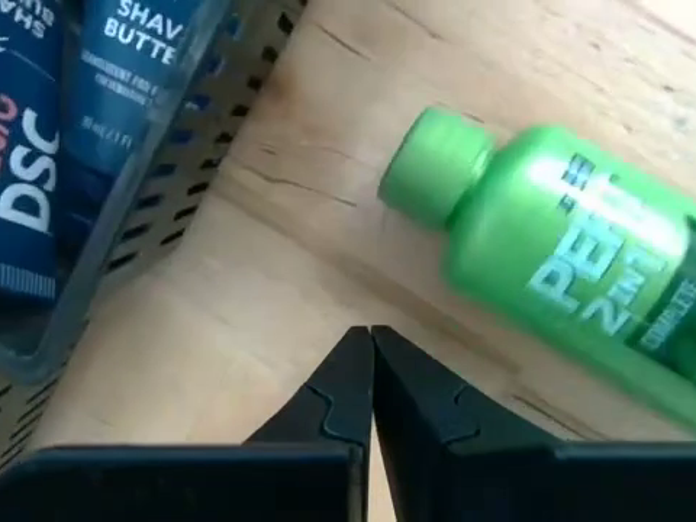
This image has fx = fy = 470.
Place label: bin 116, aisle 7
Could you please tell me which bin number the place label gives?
The label gives bin 116.
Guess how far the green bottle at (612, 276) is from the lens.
8.9 cm
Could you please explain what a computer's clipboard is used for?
It temporarily holds copied or cut content so that it can be pasted elsewhere.
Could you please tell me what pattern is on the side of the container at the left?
Rows of small holes
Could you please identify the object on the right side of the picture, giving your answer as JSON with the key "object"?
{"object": "green bottle"}
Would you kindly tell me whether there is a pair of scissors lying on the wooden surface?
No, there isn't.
